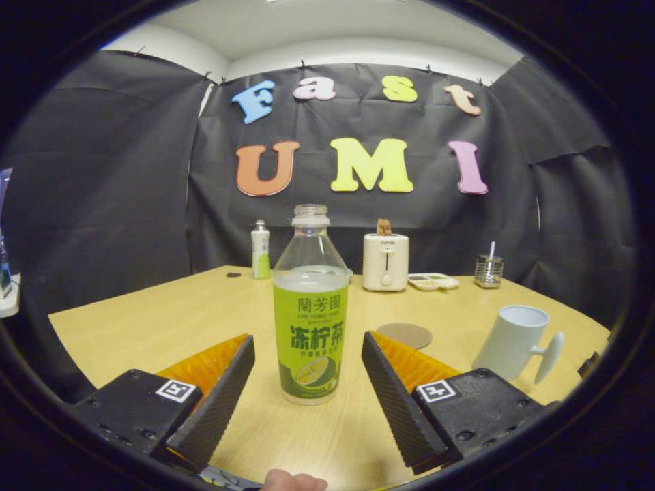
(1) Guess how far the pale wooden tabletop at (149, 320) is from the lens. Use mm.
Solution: 279 millimeters.
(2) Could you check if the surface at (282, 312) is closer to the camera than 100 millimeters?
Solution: No.
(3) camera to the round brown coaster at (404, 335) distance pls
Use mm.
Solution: 302 millimeters.
